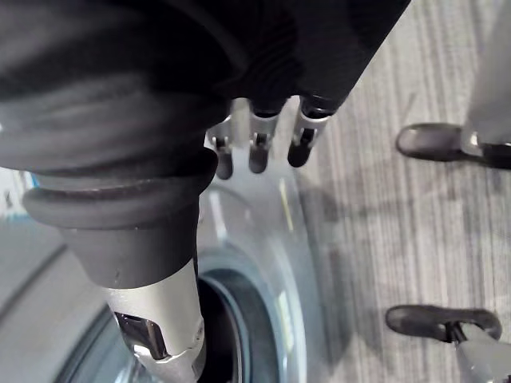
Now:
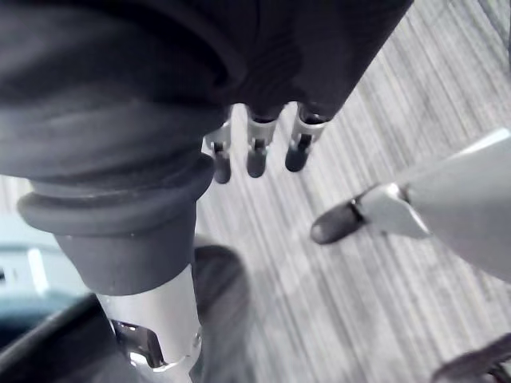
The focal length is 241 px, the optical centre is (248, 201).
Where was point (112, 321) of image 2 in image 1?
on the gripper
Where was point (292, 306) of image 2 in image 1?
[419, 287]
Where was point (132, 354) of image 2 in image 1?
on the gripper
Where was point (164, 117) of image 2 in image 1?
on the gripper
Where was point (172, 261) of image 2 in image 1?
on the gripper
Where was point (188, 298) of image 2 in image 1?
on the gripper
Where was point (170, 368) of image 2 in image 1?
on the gripper
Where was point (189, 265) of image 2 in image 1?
on the gripper
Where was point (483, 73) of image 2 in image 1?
out of view
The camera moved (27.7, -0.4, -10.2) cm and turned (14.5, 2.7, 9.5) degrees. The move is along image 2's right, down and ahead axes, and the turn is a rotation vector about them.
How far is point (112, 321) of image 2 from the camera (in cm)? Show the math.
In image 1: it moves with the camera, so can't triangulate
Depth ≈ 6.7 cm
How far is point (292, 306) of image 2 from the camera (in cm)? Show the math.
In image 1: (419, 287)
Lens distortion: small
With the camera's turn undone = (419, 287) rotated by (-14.5, -2.7, -9.5) degrees = (439, 326)
Shift in x = 439 - 292 = 147 px
Pixels from centre = 439 - 248 = 191 px
Depth = (focal length * move right - pixels from centre * move ahead) / shift = (241 * 27.7 - 191 * (-10.2)) / 147 = (6675.7 - (-1948.2)) / 147 = 8623.9 / 147 = 58.7 cm
